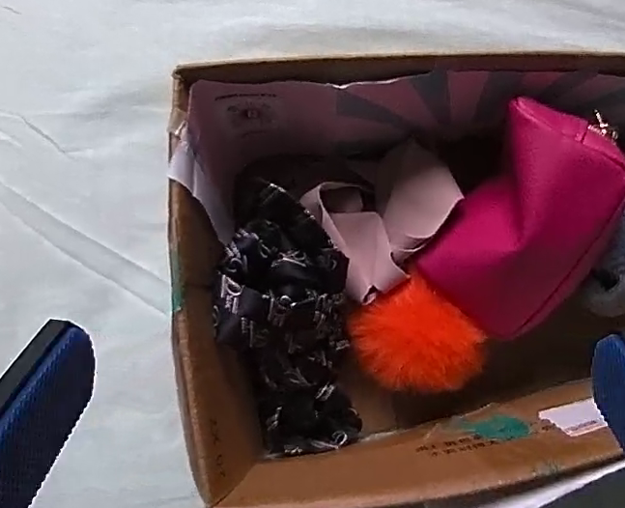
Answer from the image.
[request] Depth reading at the magenta pouch at (x=529, y=236), in inches?
[reply] approx. 9.0 inches
[request] Range to the pink cloth at (x=394, y=216), in inches?
[reply] approx. 10.7 inches
[request] How far apart are the black patterned scarf at (x=283, y=313) and the orange pom-pom at (x=418, y=342) in real space, point to point, in inches?
[reply] approx. 2.5 inches
[request] Give the depth of the black patterned scarf at (x=283, y=313) relative to the camera. (in inches)
[reply] approx. 9.2 inches
[request] The cardboard box at (x=240, y=419) is less than 20 inches from camera, true?
[reply] yes
[request] What's the depth to the wrinkled sheet at (x=56, y=4), in inches?
[reply] approx. 12.7 inches
